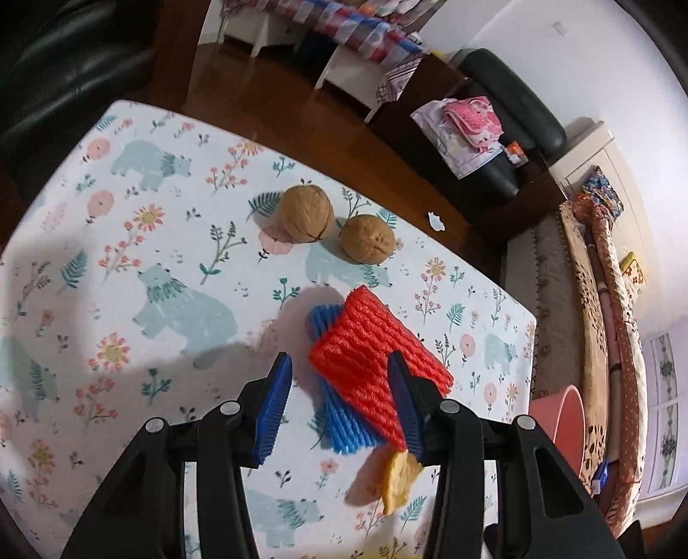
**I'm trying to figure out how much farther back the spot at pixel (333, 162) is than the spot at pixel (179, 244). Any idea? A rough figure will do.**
around 85cm

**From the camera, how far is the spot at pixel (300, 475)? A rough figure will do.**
around 12cm

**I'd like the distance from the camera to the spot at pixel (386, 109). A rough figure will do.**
around 105cm

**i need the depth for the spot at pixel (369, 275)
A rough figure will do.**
around 19cm

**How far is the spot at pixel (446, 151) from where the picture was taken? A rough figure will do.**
around 101cm

